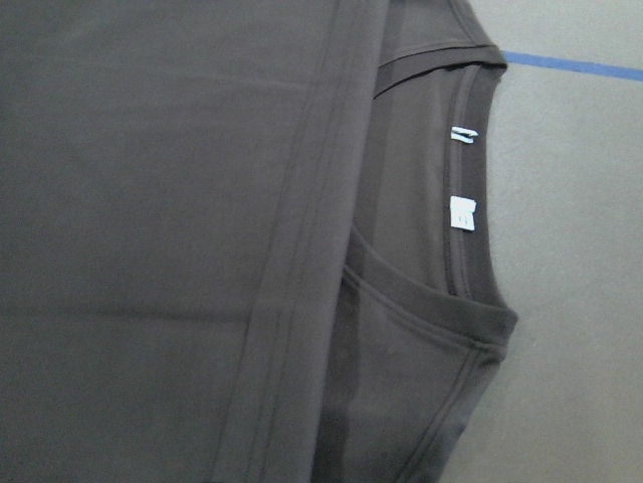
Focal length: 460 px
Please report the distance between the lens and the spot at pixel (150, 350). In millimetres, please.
213 millimetres.
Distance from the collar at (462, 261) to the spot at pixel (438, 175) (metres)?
0.054 metres.
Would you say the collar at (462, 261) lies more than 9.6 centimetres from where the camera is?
Yes.
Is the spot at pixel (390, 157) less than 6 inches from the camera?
No.
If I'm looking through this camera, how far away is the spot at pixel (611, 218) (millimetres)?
253 millimetres.
